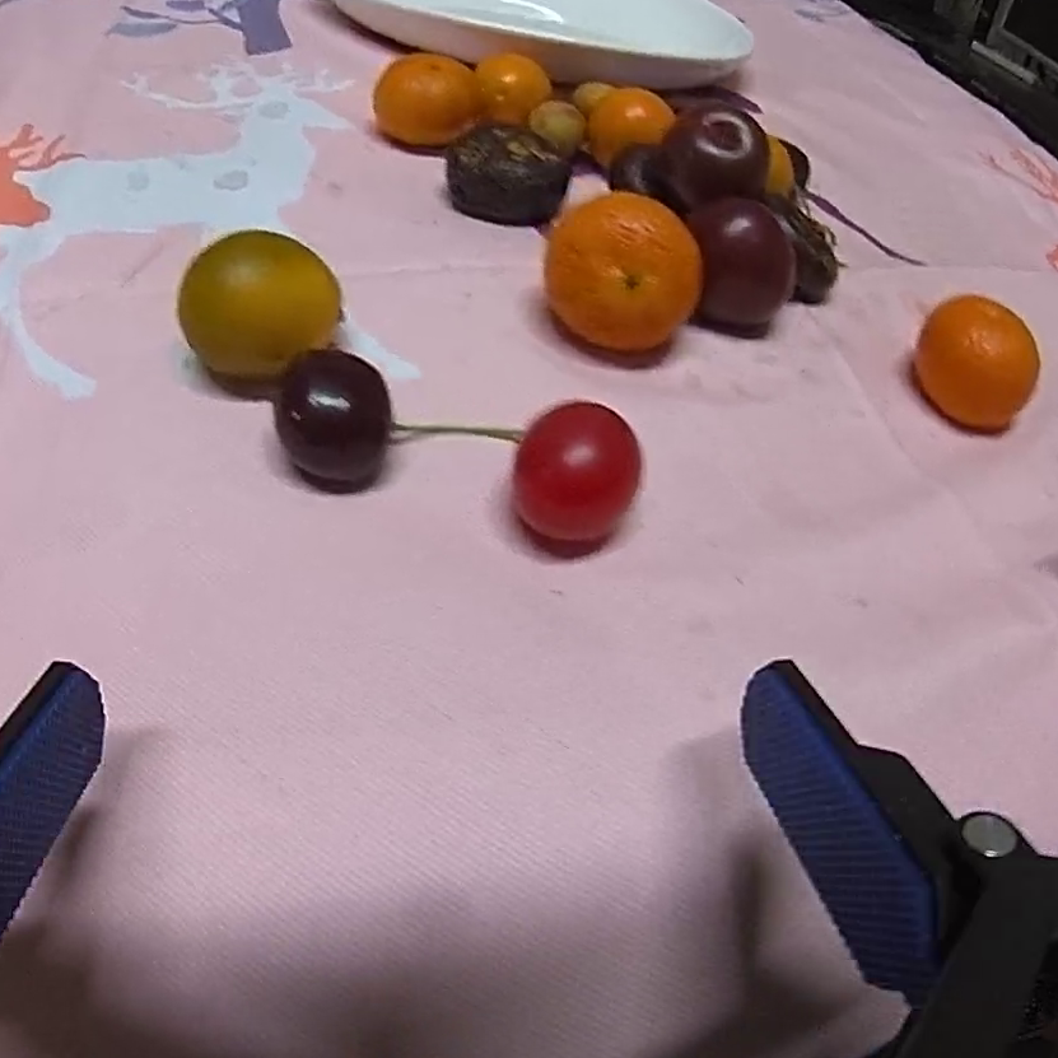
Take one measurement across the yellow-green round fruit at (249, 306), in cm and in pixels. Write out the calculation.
Real size ~ 3.8 cm
Endpoints: (190, 347), (319, 259)
Size in the image = sqrt((319 - 190)**2 + (347 - 259)**2) = 156 px
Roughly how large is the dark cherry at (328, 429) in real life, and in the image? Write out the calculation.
Real size ~ 2.9 cm
Endpoints: (312, 478), (353, 355)
Size in the image = sqrt((353 - 312)**2 + (478 - 355)**2) = 130 px
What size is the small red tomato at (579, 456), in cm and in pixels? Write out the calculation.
Real size ~ 3.0 cm
Endpoints: (565, 543), (588, 402)
Size in the image = sqrt((588 - 565)**2 + (543 - 402)**2) = 143 px
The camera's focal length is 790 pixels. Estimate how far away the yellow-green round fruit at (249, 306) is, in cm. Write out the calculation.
Depth = focal length * real size / size in the image = 790 * 3.8 / 156 = 19.2 cm
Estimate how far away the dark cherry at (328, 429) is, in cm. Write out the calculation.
Depth = focal length * real size / size in the image = 790 * 2.9 / 130 = 17.6 cm
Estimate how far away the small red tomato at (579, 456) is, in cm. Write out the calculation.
Depth = focal length * real size / size in the image = 790 * 3.0 / 143 = 16.6 cm
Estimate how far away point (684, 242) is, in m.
0.199
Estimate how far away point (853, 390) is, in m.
0.216
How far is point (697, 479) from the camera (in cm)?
18.8
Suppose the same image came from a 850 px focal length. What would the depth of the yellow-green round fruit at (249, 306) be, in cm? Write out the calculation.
Depth = focal length * real size / size in the image = 850 * 3.8 / 156 = 20.7 cm
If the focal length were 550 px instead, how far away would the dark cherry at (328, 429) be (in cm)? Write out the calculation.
Depth = focal length * real size / size in the image = 550 * 2.9 / 130 = 12.3 cm
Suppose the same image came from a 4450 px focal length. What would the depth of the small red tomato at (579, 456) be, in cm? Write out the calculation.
Depth = focal length * real size / size in the image = 4450 * 3.0 / 143 = 93.4 cm
